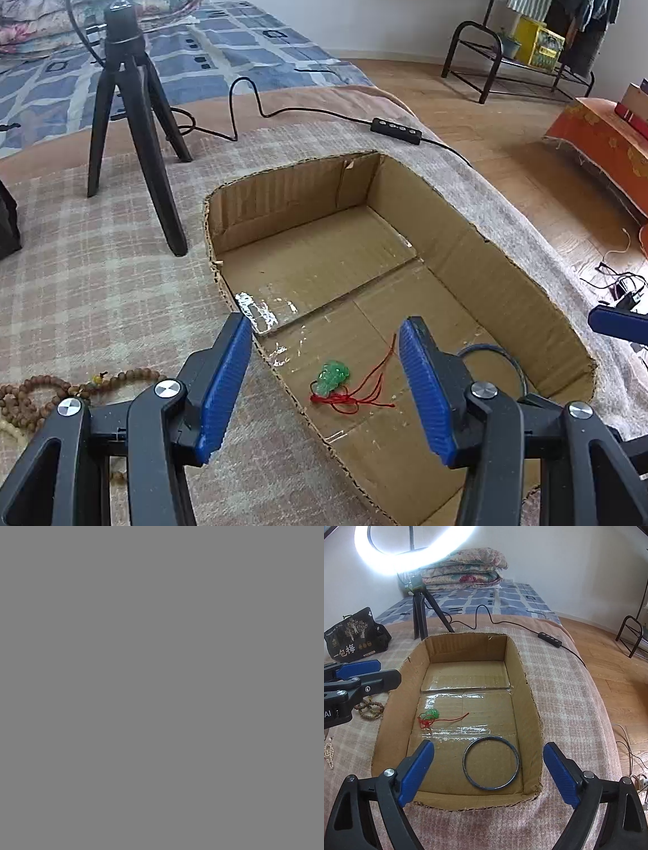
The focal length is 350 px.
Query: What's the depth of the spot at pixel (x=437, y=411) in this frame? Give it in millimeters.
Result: 77 millimetres
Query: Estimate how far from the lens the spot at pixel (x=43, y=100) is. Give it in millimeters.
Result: 429 millimetres
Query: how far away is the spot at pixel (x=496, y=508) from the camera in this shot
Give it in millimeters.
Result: 44 millimetres
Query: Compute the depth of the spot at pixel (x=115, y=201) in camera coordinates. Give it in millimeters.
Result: 294 millimetres
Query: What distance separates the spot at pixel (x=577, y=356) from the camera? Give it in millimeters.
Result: 189 millimetres
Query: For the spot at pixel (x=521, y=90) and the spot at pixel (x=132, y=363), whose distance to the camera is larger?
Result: the spot at pixel (x=521, y=90)
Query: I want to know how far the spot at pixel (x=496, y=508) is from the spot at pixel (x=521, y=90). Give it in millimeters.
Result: 2588 millimetres
